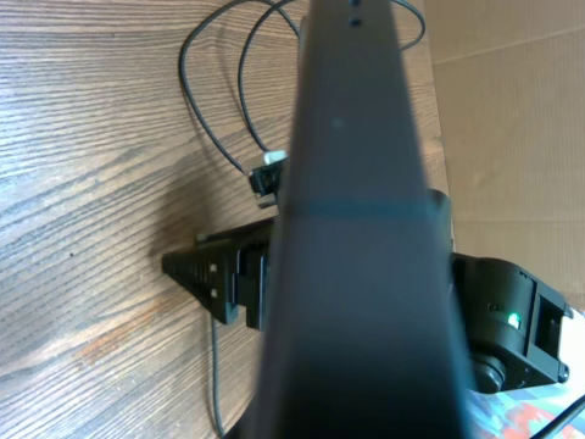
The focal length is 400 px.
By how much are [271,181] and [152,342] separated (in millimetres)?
183

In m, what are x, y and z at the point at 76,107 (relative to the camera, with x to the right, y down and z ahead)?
(-0.166, -0.086, 0.310)

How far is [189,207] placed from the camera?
387 mm

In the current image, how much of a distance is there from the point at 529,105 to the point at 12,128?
88.3 cm

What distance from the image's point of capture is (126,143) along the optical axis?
1.116 feet

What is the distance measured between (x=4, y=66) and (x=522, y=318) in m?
0.385

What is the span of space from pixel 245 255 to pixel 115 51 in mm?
204

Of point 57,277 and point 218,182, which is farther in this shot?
point 218,182

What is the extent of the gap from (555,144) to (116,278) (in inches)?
33.86

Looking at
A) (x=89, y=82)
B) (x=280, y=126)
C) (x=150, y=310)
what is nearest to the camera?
(x=89, y=82)

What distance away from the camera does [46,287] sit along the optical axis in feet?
0.960

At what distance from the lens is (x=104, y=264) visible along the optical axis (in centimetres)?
32.4

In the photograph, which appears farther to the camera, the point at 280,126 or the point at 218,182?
the point at 280,126

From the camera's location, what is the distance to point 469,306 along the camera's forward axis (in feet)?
0.842

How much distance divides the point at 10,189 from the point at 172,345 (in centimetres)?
18.5

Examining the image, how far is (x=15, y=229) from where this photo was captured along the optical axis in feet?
0.915

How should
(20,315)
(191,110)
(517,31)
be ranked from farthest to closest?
(517,31), (191,110), (20,315)

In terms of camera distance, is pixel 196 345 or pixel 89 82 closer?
pixel 89 82

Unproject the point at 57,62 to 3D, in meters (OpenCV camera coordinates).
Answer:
(-0.174, -0.117, 0.301)

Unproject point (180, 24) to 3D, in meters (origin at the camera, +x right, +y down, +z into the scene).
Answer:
(-0.106, -0.186, 0.382)

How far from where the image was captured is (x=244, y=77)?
44.6 cm

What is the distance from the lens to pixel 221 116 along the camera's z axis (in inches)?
16.46

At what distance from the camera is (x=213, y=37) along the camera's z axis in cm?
41.3
